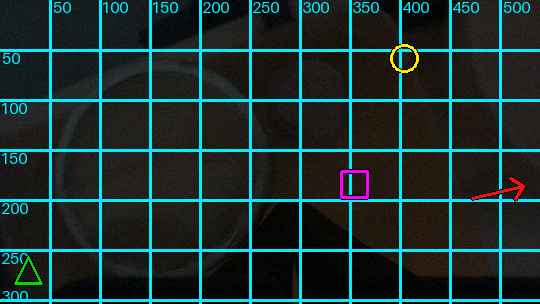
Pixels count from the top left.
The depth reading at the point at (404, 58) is 121 millimetres.
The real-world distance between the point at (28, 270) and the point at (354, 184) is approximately 178 millimetres.
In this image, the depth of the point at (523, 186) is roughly 172 millimetres.
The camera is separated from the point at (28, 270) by 148 millimetres.
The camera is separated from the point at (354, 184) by 180 millimetres.
